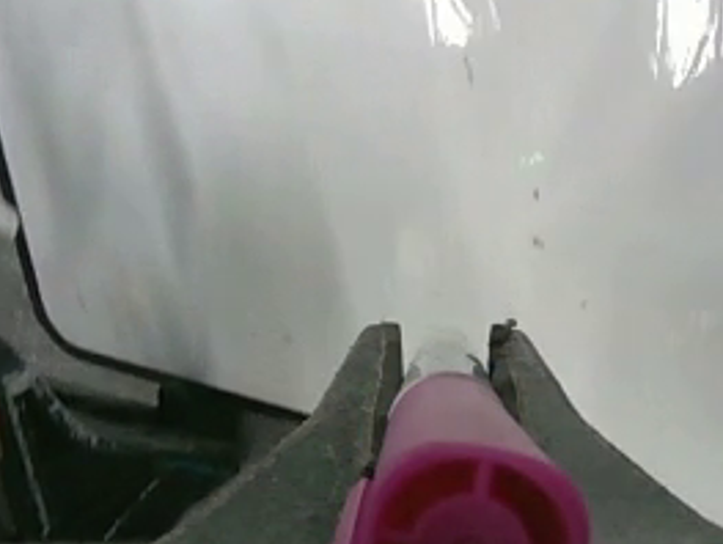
How far away does the surface at [270, 155] sit from the point where this was shot (millimeters)? 306 millimeters.
Between the surface at [270, 155] and the surface at [672, 413], what's the distance (millimeters)? 131 millimeters.
Estimate depth: the surface at [408, 262]. (in millimeters) 294 millimeters.
How far does the surface at [377, 251] lie from the point of view of this shot (millimeters)? 299 millimeters.
Could you check if the surface at [504, 479] is closer to the camera than 50 millimeters? (yes/no) No.
The surface at [182, 281] to the surface at [408, 262], how far (millimeters)? 86 millimeters.
Compute the depth of the surface at [672, 413] in camera coordinates. (in millimeters) 269 millimeters.
